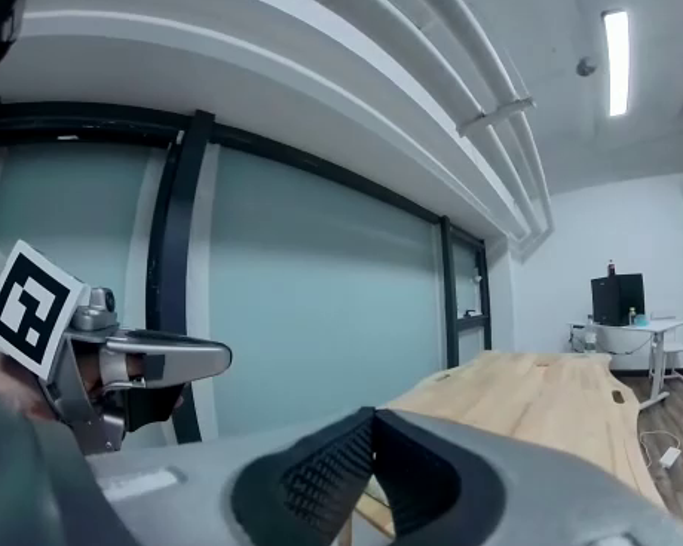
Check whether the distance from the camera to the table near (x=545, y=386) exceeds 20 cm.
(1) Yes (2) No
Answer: (1)
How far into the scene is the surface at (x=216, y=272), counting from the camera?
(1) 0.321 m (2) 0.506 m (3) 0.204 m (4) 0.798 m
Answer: (4)
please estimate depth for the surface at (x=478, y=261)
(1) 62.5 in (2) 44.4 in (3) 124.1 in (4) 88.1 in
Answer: (4)
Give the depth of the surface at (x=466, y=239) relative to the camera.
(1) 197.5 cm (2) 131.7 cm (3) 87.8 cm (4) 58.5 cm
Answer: (1)
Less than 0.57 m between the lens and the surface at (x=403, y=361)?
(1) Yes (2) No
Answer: (2)
